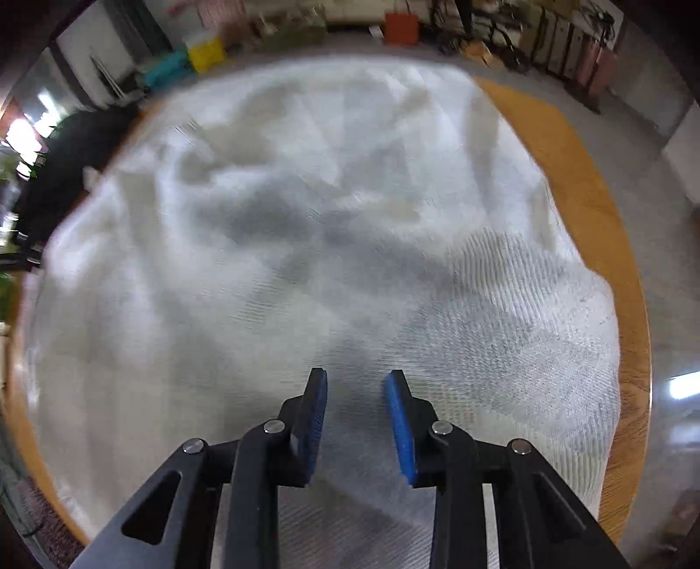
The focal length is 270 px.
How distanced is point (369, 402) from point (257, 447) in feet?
0.209

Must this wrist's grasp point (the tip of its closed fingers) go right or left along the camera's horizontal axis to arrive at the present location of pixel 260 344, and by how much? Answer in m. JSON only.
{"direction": "left", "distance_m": 0.047}

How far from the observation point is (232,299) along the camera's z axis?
136 millimetres

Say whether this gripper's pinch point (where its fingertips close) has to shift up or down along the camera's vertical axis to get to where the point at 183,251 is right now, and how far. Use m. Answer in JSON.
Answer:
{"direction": "up", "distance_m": 0.070}

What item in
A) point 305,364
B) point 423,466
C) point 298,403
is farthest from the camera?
point 305,364

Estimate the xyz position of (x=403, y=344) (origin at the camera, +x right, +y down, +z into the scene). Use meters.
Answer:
(0.025, 0.020, 0.128)

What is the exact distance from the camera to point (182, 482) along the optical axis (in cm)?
5.0

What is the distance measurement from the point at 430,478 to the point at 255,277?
0.409 ft

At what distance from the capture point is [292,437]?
7.2 centimetres

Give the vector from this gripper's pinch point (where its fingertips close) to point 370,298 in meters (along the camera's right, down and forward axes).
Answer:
(0.009, -0.039, 0.006)

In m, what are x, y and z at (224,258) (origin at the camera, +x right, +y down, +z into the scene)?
(-0.074, -0.026, 0.144)

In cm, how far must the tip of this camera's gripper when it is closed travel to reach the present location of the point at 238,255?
9.3

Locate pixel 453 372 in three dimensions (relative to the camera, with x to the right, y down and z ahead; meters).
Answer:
(0.051, 0.034, 0.123)

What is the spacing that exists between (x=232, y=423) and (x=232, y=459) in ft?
0.174

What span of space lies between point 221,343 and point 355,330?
2.80 inches

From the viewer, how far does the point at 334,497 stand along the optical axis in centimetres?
10.1

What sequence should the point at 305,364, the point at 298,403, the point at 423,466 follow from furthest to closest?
the point at 305,364 > the point at 298,403 > the point at 423,466

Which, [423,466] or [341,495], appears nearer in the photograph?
[423,466]

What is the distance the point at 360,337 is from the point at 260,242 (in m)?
0.078

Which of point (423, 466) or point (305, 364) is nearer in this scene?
point (423, 466)

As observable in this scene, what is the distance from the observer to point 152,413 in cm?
11.6

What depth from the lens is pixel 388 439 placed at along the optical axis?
0.367ft

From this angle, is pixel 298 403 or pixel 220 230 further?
pixel 220 230

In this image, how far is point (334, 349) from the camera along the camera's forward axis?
12.8 cm

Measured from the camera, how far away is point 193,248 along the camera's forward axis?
0.146m

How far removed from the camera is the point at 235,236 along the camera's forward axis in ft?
0.484
